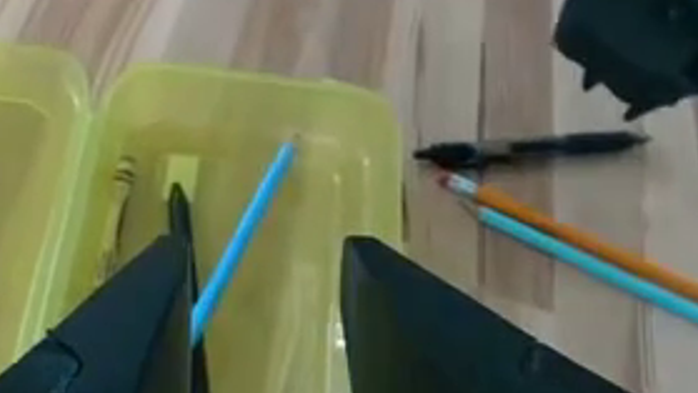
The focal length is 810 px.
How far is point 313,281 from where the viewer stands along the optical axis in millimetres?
388

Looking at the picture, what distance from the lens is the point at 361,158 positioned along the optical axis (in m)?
0.427

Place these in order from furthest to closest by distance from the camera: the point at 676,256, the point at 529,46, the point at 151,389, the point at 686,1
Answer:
the point at 529,46, the point at 676,256, the point at 686,1, the point at 151,389

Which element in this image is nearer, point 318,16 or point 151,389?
point 151,389

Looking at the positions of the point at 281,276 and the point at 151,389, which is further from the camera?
the point at 281,276

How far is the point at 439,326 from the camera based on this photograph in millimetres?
81

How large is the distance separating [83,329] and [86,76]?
0.353m

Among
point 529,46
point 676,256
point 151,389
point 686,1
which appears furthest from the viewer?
point 529,46

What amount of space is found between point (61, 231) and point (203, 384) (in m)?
0.090

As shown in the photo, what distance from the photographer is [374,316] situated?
0.303ft

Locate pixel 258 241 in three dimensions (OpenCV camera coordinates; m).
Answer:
(-0.044, 0.021, 0.389)

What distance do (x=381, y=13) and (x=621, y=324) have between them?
0.689ft

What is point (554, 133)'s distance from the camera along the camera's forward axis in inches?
18.78

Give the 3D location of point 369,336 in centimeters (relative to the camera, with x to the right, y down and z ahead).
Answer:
(0.2, 1.6, 9.5)

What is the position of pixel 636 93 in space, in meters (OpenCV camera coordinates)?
(0.104, -0.038, 0.319)

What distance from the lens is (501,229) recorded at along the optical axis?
43.6 cm

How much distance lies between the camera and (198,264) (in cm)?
37.5

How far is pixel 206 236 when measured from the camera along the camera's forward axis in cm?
38.2

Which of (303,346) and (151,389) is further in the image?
(303,346)

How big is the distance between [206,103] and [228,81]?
0.054ft

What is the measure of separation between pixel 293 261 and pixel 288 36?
13.7 centimetres

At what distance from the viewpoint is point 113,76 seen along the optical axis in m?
0.408

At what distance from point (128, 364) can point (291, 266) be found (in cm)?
32.0
